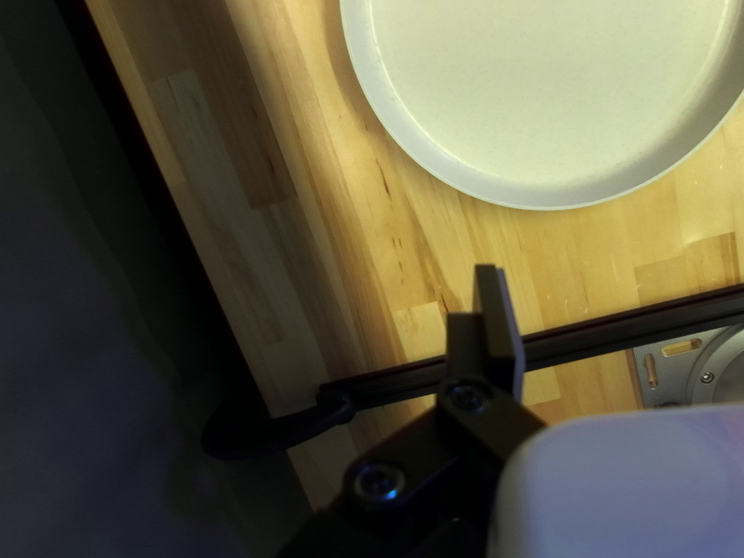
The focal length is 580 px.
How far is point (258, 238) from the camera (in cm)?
40.7
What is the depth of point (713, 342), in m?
0.421
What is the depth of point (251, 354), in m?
0.439
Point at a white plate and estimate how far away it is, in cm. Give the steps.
Position in the image: (560, 80)
Opposite edges: (365, 95), (740, 95)
Size in the image = 740 - 365 = 375 px
True size ≈ 22.5 cm
Depth = focal length * true size / size in the image = 580 * 22.5 / 375 = 34.8 cm
